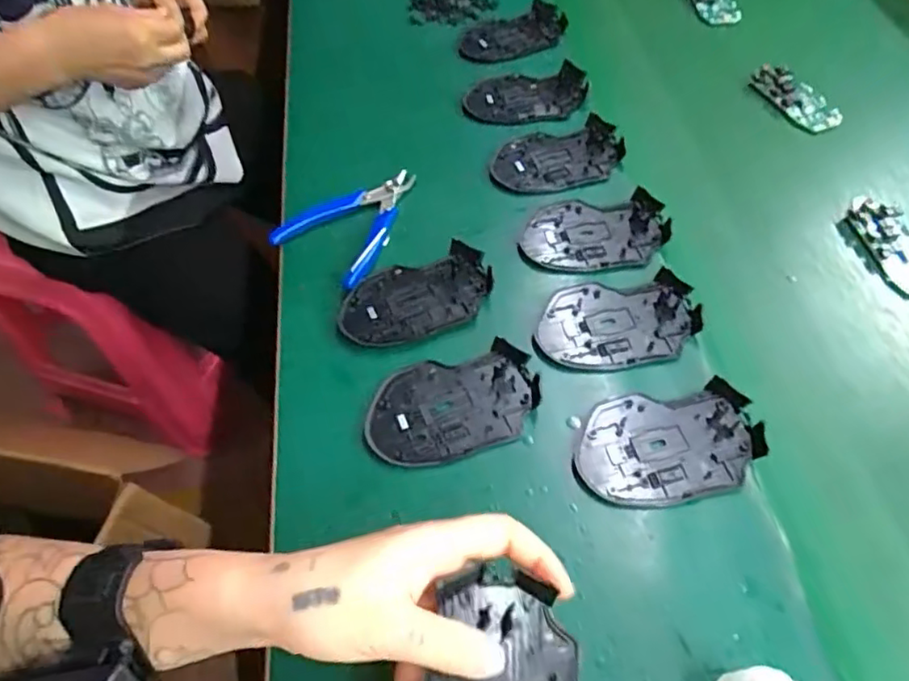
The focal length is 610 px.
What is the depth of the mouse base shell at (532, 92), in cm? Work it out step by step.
Opposite edges: (464, 114), (588, 83)
True size across the line of sight ≈ 12.2 cm
Size in the image = √((588 − 464)² + (114 − 83)²) = 128 px
Depth = focal length × true size ÷ size in the image = 610 × 12.2 ÷ 128 = 58.1 cm
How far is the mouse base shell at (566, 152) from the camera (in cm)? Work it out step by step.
Opposite edges: (492, 181), (623, 137)
True size across the line of sight ≈ 12.1 cm
Size in the image = √((623 − 492)² + (181 − 137)²) = 138 px
Depth = focal length × true size ÷ size in the image = 610 × 12.1 ÷ 138 = 53.5 cm
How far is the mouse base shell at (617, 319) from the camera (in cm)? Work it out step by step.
Opposite edges: (532, 342), (702, 307)
True size across the line of sight ≈ 12.4 cm
Size in the image = √((702 − 532)² + (342 − 307)²) = 174 px
Depth = focal length × true size ÷ size in the image = 610 × 12.4 ÷ 174 = 43.5 cm
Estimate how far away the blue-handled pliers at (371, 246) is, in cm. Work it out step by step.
Opposite edges: (415, 176), (344, 289)
True size across the line of sight ≈ 11.0 cm
Size in the image = √((415 − 344)² + (289 − 176)²) = 133 px
Depth = focal length × true size ÷ size in the image = 610 × 11.0 ÷ 133 = 50.5 cm
